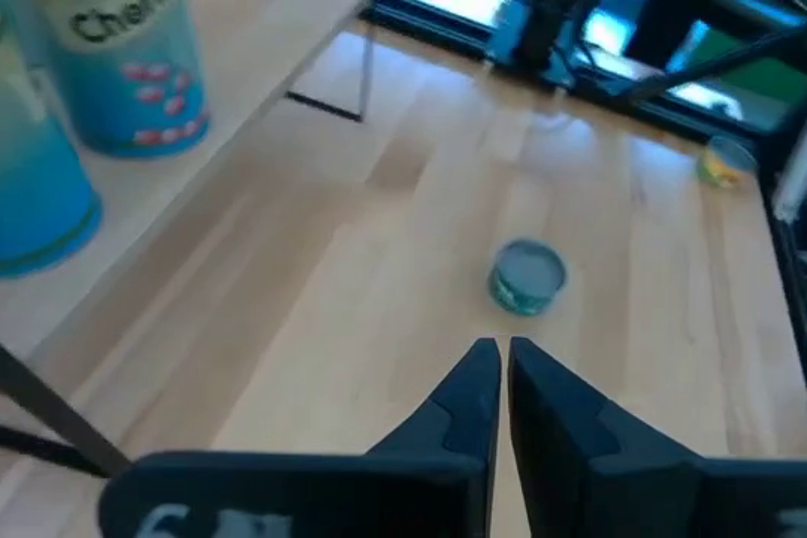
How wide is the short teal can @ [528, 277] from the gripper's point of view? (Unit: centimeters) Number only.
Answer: 6.3
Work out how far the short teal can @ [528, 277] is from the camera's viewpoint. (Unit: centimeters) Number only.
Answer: 42.6
